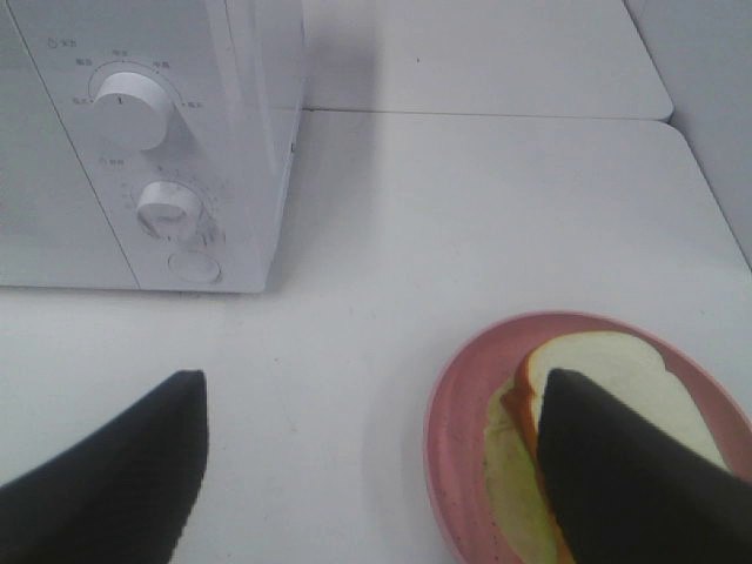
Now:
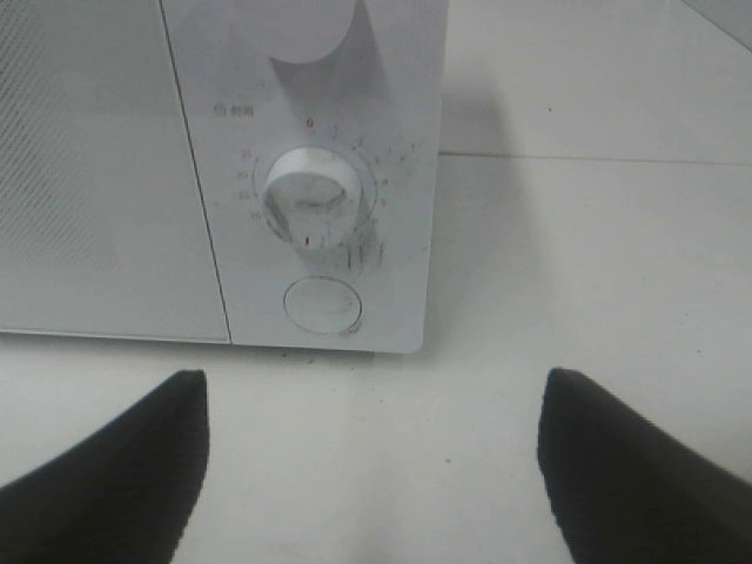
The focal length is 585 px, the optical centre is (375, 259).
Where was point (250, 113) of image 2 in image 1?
[122, 163]
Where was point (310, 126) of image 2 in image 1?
[160, 170]
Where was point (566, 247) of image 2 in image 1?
[395, 199]
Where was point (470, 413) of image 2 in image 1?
[298, 328]
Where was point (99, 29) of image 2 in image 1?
[16, 121]
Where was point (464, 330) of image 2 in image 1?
[306, 270]
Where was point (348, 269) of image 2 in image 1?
[205, 246]
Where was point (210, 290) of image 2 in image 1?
[118, 259]
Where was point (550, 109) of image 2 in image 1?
[420, 60]
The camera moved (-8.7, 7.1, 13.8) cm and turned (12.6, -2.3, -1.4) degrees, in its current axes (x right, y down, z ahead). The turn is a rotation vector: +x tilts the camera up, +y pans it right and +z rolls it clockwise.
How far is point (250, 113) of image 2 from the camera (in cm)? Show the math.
Match in image 1: (122, 163)
Lens distortion: small
Without the rotation = (122, 163) rotated by (-12.6, 2.3, 1.4) degrees = (153, 287)
Shift in y = 287 - 113 = 174 px
Pixels from centre = 287 - 259 = 28 px
Depth = (focal length · move down - pixels from centre · move ahead) / shift = (585 · 7.1 - 28 · 13.8) / 174 = (4153.5 - 386.4) / 174 = 3767.1 / 174 = 21.6 cm
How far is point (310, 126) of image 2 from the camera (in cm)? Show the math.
Match in image 1: (160, 170)
Lens distortion: small
Without the rotation = (160, 170) rotated by (-12.6, 2.3, 1.4) degrees = (189, 295)
Shift in y = 295 - 126 = 169 px
Pixels from centre = 295 - 259 = 36 px
Depth = (focal length · move down - pixels from centre · move ahead) / shift = (585 · 7.1 - 36 · 13.8) / 169 = (4153.5 - 496.8) / 169 = 3656.7 / 169 = 21.6 cm
